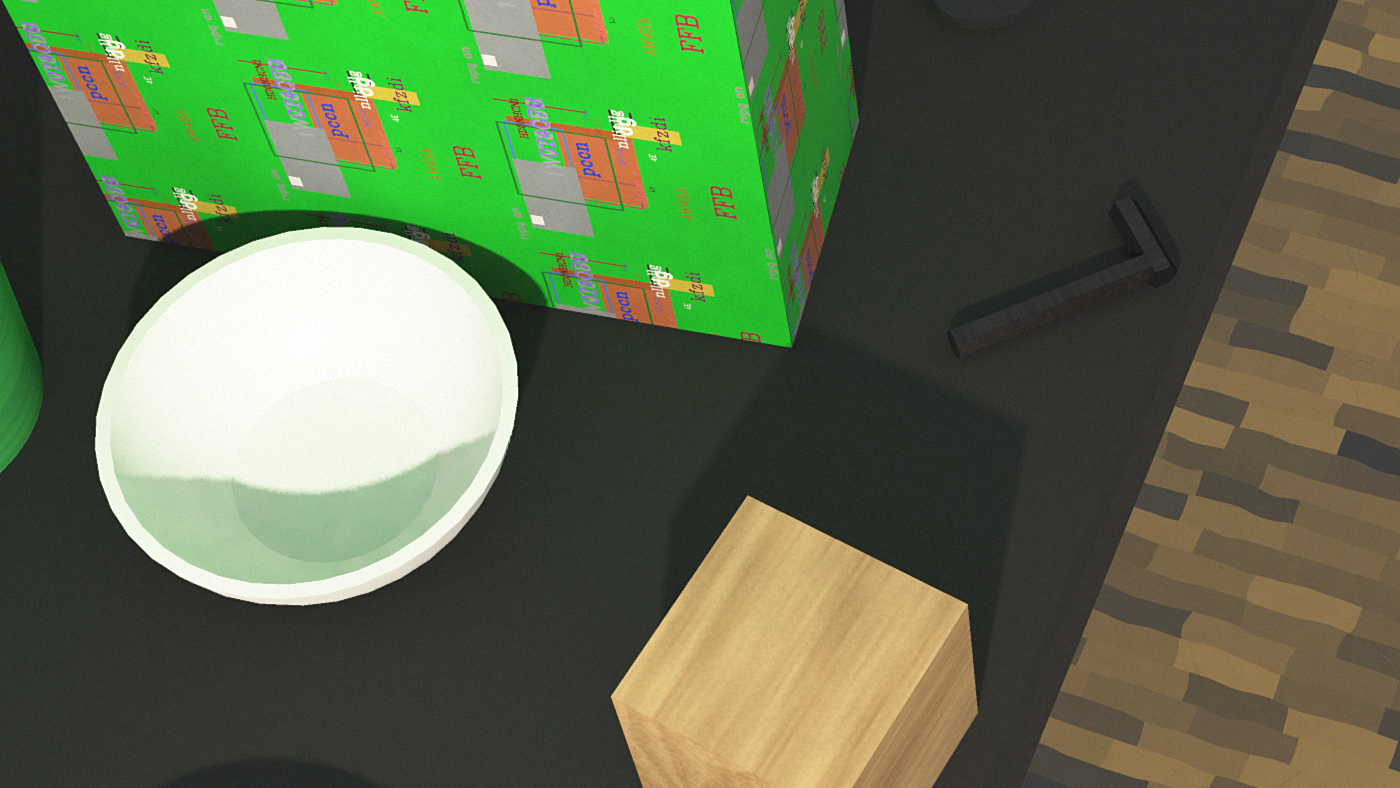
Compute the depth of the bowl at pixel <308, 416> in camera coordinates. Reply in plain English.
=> About 59.4 cm.
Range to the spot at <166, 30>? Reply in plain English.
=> Roughly 55.1 cm.
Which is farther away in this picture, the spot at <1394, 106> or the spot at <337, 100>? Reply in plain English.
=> the spot at <1394, 106>
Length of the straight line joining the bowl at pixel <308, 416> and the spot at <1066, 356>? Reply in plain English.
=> They're about 15.7 cm apart.
